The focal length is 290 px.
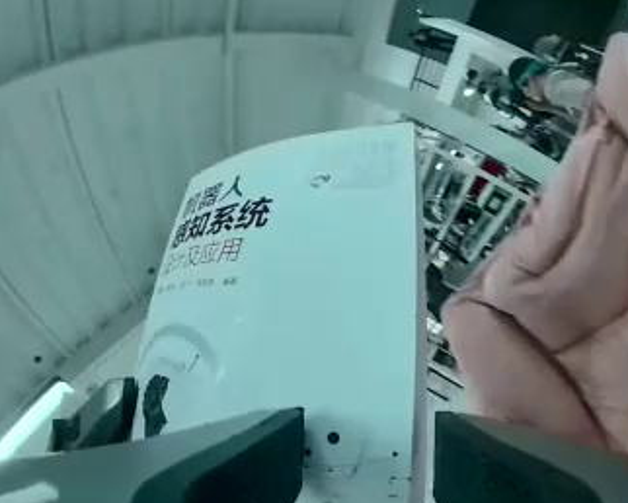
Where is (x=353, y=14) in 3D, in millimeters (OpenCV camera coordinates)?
(310, -2363, 2500)

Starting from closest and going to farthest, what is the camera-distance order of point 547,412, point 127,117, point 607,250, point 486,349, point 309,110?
point 607,250
point 547,412
point 486,349
point 127,117
point 309,110

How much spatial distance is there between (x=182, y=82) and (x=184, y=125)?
0.304 m

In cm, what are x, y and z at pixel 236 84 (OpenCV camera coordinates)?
(-62.6, -129.0, 216.3)

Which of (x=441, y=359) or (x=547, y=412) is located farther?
(x=441, y=359)

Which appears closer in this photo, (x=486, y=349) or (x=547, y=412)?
(x=547, y=412)

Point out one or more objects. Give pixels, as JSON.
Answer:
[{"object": "book", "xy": [285, 287]}]

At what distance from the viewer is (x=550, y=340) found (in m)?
0.393

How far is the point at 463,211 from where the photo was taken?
243.8cm

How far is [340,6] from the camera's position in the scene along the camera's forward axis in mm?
2467

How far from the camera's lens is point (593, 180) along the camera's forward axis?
0.945ft

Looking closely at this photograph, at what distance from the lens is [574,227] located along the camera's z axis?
12.74 inches

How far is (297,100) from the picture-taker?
2.810m

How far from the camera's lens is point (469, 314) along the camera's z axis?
1.718 ft

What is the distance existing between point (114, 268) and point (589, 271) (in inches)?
101.88

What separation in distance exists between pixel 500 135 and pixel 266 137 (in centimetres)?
217.1

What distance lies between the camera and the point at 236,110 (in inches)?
90.81

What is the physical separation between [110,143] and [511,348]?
2166 millimetres
